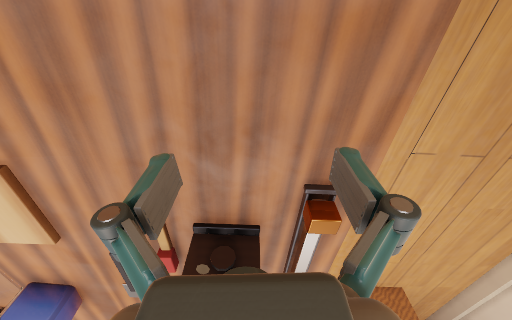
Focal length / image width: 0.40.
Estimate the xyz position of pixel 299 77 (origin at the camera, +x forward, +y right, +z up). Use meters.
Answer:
(0.181, 0.037, 0.070)

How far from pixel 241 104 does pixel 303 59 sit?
0.209 feet

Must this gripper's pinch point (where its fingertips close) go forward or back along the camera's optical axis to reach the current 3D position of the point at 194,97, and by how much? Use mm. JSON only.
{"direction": "forward", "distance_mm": 54}

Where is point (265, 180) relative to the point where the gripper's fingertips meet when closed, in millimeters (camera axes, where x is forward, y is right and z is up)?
(110, 12, -20)

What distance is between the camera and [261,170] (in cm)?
23.8

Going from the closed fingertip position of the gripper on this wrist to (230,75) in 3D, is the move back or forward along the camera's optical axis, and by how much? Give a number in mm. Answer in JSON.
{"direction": "forward", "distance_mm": 44}

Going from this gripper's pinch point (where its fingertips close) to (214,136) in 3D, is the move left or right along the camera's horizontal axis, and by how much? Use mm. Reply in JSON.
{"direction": "left", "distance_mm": 40}

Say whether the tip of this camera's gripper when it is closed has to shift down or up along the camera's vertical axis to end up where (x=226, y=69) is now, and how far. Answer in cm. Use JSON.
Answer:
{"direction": "up", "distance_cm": 7.8}

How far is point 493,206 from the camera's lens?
51.81 inches

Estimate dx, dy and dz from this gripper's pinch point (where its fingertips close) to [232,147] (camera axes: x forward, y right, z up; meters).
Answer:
(0.084, -0.023, 0.016)

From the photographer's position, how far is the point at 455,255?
5.323 feet

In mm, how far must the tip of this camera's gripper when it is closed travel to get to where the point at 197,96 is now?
95

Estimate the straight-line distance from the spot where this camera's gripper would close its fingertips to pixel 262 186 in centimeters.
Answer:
11.9

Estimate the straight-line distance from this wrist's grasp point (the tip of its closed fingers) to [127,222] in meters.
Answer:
0.074

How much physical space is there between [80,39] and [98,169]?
0.431 ft

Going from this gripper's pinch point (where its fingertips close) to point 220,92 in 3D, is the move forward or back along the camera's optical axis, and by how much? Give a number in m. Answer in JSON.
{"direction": "forward", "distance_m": 0.052}

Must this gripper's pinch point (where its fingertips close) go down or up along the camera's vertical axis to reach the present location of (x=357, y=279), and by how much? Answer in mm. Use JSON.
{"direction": "down", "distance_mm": 36}

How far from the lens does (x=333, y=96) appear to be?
0.625ft

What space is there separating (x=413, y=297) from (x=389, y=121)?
8.649 ft

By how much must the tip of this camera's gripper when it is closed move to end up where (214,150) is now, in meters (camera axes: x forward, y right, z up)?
(0.086, -0.042, 0.013)
